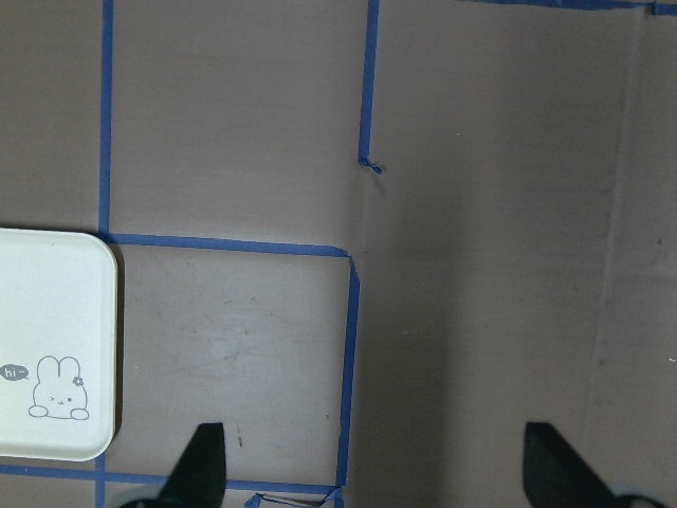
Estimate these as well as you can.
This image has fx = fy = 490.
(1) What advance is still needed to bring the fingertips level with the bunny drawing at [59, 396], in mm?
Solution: 308
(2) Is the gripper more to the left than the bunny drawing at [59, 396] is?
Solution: no
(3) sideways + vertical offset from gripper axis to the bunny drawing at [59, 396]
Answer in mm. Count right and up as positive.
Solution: -292, -116
